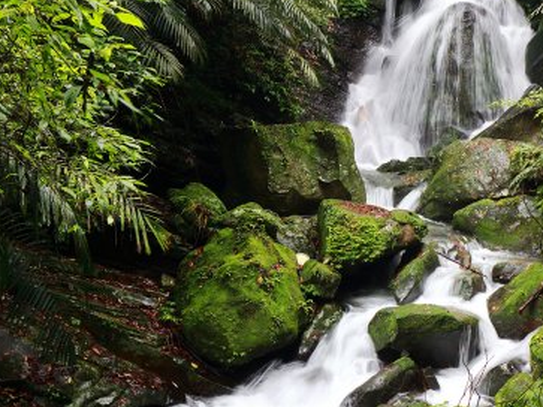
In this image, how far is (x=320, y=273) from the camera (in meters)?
7.56

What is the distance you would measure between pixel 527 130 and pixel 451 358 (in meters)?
6.66

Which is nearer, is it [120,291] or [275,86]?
[120,291]

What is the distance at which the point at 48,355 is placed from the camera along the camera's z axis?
2.96 meters

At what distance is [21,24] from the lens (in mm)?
2163

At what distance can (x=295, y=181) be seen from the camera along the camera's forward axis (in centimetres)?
979

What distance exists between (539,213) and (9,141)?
838 centimetres

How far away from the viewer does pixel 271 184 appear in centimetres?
970

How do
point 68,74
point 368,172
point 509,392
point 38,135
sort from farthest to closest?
point 368,172, point 509,392, point 68,74, point 38,135

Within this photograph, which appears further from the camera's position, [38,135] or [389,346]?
[389,346]

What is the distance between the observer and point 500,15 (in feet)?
48.3

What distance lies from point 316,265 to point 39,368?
3638 millimetres

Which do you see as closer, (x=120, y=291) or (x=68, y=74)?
(x=68, y=74)

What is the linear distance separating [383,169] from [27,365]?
29.7ft

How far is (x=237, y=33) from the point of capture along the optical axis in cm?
1033

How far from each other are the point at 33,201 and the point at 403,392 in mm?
4846

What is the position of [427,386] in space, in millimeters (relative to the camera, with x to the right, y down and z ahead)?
(1754, 2062, 6009)

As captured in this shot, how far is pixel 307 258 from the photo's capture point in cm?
832

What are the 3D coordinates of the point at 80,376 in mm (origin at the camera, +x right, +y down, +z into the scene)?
(-1951, 1778, 5827)

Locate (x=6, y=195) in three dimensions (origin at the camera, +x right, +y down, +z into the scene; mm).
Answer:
(-1130, -35, 2470)

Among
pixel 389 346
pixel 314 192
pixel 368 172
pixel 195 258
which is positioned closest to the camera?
pixel 389 346

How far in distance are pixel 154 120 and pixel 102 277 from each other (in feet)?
9.11

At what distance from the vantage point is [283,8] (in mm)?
9240
